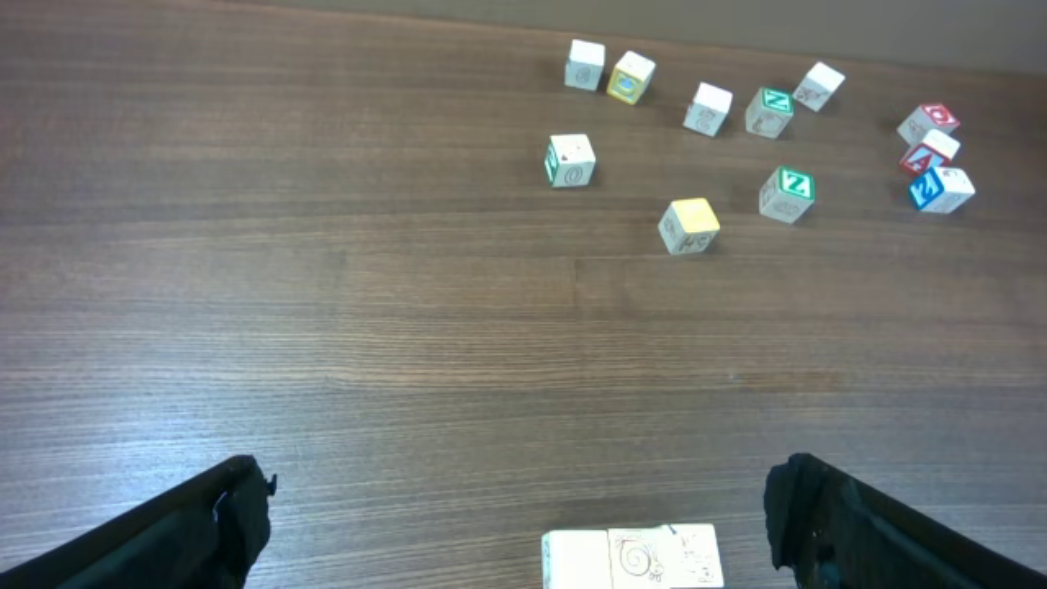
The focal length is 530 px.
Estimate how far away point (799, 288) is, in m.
0.413
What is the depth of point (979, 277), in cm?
44.8
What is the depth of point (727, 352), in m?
0.375
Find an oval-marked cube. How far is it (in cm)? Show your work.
Location: (787, 193)
Opposite edges: (780, 219), (795, 170)
Apparent span = √((795 − 780)² + (219 − 170)²) = 51 px
Real span ≈ 4.0 cm
Depth = focal length × real span ÷ apparent span = 530 × 4.0 ÷ 51 = 41.6 cm
